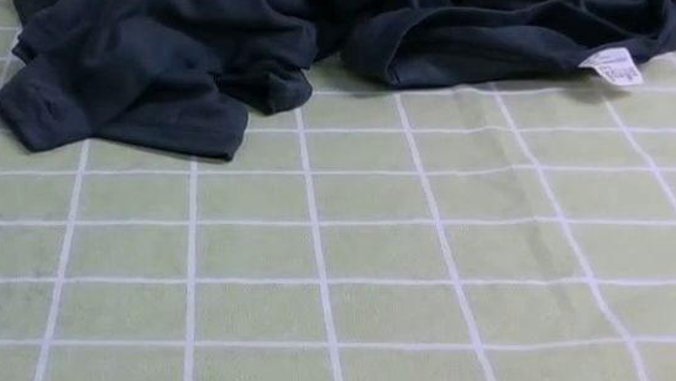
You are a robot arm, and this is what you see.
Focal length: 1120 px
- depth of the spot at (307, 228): 44.1 centimetres
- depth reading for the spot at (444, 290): 41.3 centimetres
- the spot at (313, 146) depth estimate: 50.2 centimetres
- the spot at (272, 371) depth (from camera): 36.5 centimetres
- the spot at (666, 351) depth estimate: 39.3 centimetres
